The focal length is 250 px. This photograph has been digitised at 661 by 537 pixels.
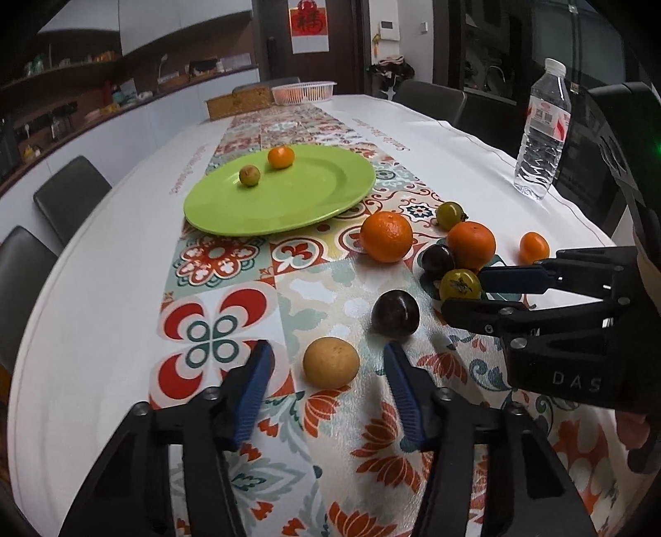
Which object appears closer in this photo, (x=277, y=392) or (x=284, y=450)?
(x=284, y=450)

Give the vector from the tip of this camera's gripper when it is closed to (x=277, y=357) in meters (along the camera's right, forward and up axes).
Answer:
(-0.030, 0.014, -0.011)

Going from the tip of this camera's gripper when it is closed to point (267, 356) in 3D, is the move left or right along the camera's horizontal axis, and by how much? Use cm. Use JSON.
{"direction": "left", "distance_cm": 2.7}

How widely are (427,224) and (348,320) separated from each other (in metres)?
0.129

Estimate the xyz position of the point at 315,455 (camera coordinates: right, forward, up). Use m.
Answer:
(-0.006, 0.104, -0.087)

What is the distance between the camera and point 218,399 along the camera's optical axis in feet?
0.238

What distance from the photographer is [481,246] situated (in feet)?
0.525

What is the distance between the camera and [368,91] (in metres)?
1.818

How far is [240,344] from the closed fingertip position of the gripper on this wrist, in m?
0.058

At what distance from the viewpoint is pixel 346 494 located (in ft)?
0.293

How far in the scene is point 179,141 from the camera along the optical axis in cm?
61.1

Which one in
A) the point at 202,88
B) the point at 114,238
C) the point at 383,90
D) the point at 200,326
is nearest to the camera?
the point at 200,326

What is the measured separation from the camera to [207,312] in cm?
16.8

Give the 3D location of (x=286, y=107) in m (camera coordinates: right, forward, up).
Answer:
(-0.150, 0.763, 0.632)

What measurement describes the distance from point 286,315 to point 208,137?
0.651 meters

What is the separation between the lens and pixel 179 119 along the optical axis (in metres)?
1.365

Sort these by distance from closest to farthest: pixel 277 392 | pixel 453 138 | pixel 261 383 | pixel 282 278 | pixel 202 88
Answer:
pixel 261 383 < pixel 277 392 < pixel 282 278 < pixel 453 138 < pixel 202 88

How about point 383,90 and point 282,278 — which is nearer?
point 282,278

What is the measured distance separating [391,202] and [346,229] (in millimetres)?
68

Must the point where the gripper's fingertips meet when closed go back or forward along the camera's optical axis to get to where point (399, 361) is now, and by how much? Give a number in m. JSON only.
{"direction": "back", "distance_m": 0.030}

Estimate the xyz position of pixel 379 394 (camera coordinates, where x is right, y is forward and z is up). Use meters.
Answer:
(0.028, 0.125, -0.061)

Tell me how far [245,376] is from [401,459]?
8.6 centimetres

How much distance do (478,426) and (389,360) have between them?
5.4 centimetres

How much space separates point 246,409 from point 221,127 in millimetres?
820

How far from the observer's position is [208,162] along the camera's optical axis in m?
0.393

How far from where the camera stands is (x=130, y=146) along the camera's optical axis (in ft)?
3.424

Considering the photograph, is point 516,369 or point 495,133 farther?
point 495,133
